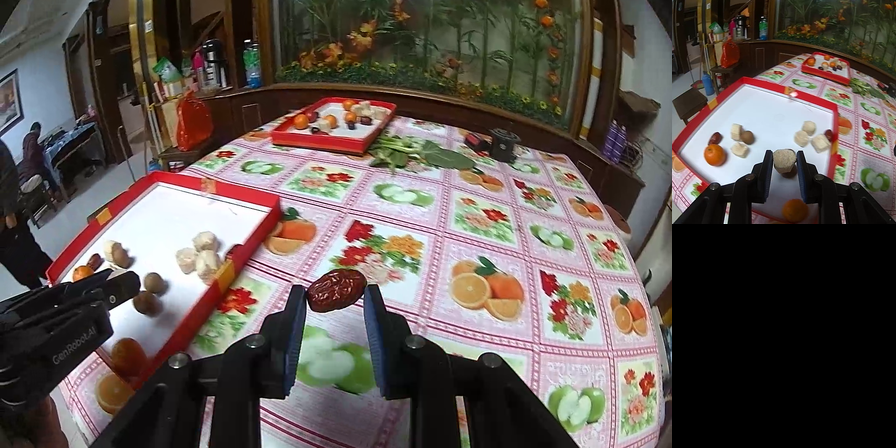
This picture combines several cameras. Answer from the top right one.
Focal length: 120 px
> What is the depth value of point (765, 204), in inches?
4.7 inches.
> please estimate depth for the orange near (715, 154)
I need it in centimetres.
About 13.4 centimetres.
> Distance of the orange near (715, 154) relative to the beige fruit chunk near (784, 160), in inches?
3.7 inches or so.
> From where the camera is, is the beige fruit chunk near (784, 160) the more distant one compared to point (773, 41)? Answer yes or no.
No.
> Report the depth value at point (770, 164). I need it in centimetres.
The depth is 9.0 centimetres.
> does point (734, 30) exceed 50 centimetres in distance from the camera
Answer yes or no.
Yes.
